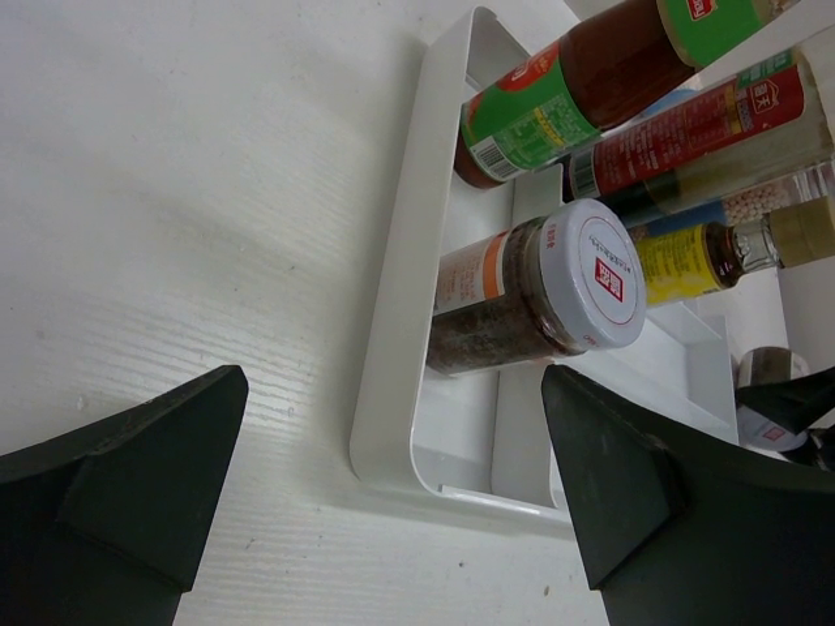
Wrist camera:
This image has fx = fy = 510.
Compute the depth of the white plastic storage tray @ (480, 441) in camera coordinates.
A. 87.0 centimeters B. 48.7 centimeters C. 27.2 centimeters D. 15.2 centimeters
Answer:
C
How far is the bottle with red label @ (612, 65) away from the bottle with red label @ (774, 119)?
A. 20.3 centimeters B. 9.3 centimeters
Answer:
B
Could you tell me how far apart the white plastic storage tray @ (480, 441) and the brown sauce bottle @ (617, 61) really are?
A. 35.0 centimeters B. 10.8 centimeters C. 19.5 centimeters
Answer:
C
